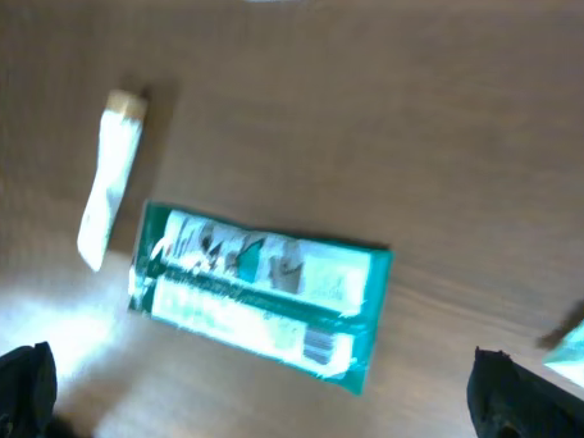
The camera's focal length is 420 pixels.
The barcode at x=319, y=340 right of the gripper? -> yes
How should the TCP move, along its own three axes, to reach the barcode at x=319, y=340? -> 0.065 meters to the right, 0.204 meters down, 0.251 meters forward
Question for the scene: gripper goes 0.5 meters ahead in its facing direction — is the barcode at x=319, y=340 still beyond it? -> no
